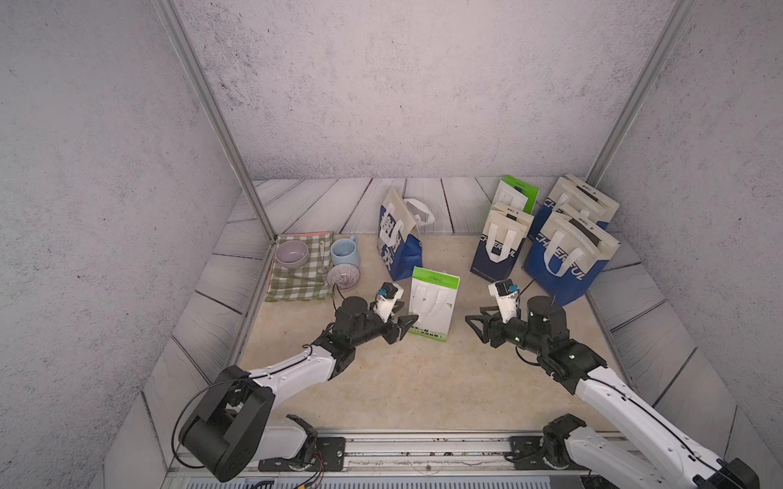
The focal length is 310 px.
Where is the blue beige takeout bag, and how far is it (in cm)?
(569, 190), 101.1 cm
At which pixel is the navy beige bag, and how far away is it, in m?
(507, 225), 0.911 m
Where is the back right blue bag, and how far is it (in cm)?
(563, 260), 94.6 cm
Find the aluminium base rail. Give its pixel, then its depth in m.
(473, 453), 0.758 m
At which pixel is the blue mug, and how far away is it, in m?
(343, 250), 1.124 m
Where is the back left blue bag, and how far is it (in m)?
(401, 220), 0.968 m
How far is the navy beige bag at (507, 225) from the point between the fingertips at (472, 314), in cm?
30.6
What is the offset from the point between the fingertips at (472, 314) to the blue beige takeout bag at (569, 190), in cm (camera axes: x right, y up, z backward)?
37.5, 36.5, -23.4
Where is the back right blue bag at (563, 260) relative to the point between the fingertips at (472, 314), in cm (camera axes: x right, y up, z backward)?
32.0, 13.6, -16.9
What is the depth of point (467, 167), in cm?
105.3
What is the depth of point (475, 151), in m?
1.009
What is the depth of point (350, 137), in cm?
97.1
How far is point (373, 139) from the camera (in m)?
0.974
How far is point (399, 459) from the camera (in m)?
0.739
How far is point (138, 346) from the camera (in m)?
0.635
